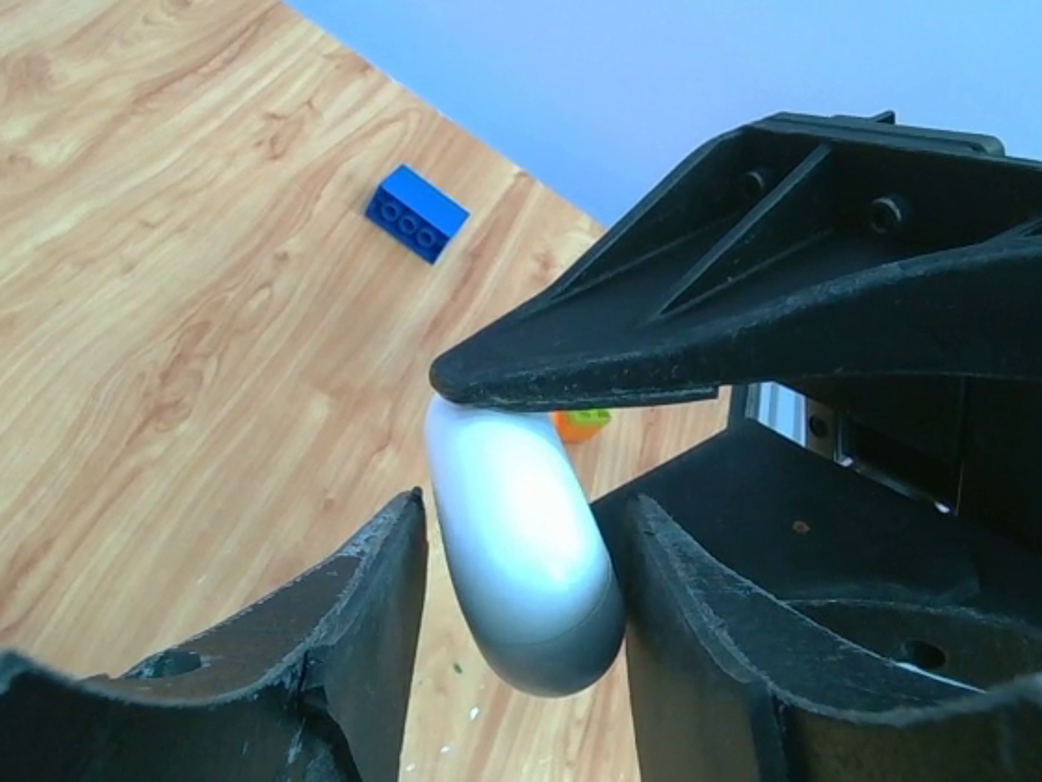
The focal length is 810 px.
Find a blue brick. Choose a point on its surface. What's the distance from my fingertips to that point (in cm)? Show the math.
Where the fingertips would meet: at (523, 506), depth ~ 14.9 cm
Blue brick: at (415, 210), depth ~ 58.4 cm
Forward = object depth - fingertip depth = 58.4 - 14.9 = 43.5 cm
Right of the fingertips ~ -8.3 cm
Down from the fingertips ~ -16.4 cm
Total distance = sqrt(forward**2 + right**2 + down**2) = sqrt(43.5**2 + (-8.3)**2 + (-16.4)**2) = 47.2 cm
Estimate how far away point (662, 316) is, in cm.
13.1
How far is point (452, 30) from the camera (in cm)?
72.5
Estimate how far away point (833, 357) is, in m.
0.116
